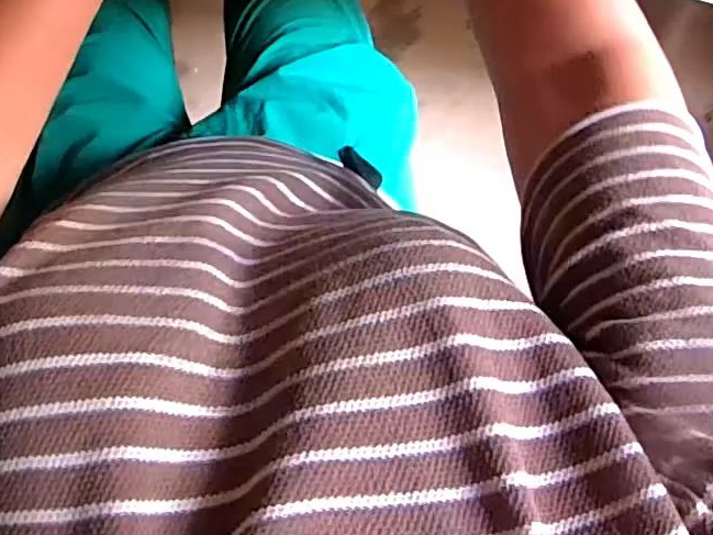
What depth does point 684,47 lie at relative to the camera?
1.558 m

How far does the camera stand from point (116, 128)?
1.825 feet

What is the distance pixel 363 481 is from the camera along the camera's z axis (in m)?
0.208

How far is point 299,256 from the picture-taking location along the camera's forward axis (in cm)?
28.9

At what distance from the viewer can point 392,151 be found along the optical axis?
2.013 ft

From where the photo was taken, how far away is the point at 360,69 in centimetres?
63.7

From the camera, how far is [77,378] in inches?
8.25

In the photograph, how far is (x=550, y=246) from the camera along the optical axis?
0.936 feet

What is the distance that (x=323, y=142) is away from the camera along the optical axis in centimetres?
57.2
